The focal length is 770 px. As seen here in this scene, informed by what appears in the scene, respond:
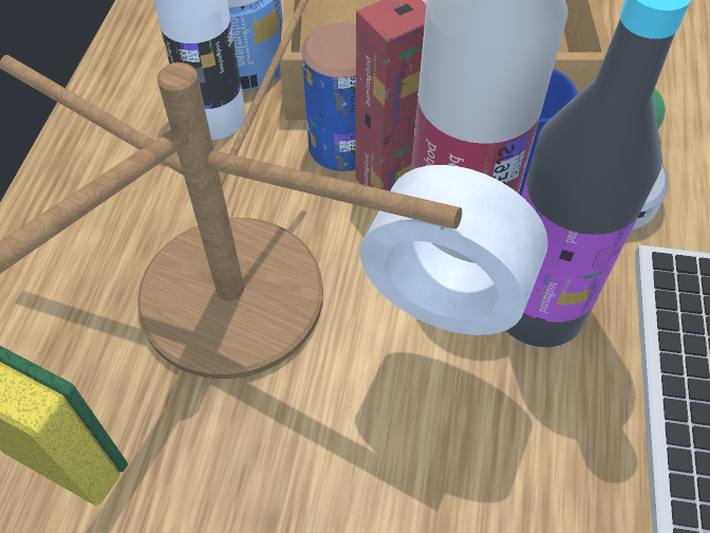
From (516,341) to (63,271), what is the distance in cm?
38.1

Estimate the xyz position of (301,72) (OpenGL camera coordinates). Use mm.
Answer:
(-49, 177, -698)

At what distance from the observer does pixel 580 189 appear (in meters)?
0.456

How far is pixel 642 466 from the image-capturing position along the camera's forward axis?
554mm

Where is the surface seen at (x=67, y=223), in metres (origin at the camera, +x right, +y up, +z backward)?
(-0.144, 0.021, -0.382)

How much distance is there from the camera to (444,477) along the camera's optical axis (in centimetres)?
54.9

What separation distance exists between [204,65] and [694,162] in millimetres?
457

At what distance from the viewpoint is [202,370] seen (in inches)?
22.97

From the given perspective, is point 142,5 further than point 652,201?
Yes

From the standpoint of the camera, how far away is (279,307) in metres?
0.613

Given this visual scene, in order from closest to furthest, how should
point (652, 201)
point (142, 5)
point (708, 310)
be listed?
point (708, 310)
point (652, 201)
point (142, 5)

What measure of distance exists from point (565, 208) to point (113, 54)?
538 millimetres

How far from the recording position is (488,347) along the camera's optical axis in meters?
0.608

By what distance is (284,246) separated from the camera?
646 millimetres

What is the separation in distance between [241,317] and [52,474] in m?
0.238

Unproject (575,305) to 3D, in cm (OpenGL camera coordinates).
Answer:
(16.0, -2.8, -55.7)

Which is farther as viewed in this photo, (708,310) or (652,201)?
(652,201)

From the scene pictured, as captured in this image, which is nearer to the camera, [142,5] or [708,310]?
[708,310]

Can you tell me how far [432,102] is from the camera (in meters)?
0.516

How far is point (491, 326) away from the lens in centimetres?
49.2

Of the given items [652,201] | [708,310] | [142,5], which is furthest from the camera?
[142,5]

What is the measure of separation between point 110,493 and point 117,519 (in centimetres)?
2.0

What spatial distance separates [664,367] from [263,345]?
0.305 metres
